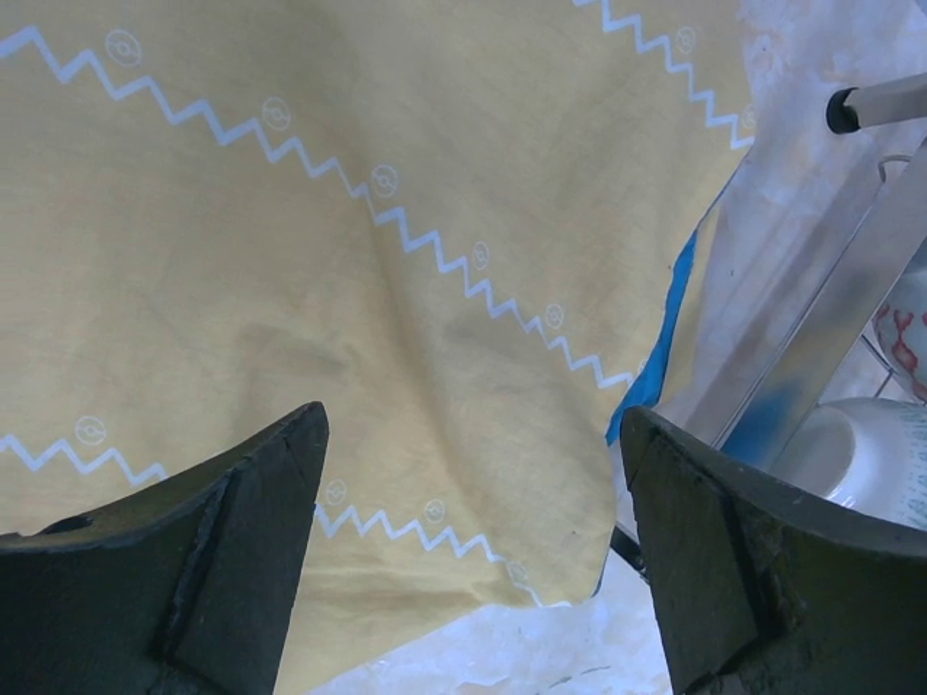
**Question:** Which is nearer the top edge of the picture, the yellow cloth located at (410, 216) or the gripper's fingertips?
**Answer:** The yellow cloth located at (410, 216).

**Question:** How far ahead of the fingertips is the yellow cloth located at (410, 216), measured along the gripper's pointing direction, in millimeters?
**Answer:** 88 millimeters.

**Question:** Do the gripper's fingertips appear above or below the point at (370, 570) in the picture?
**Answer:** Above.

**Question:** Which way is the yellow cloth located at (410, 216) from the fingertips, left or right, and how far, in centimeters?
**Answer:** Left 2.4 centimeters.

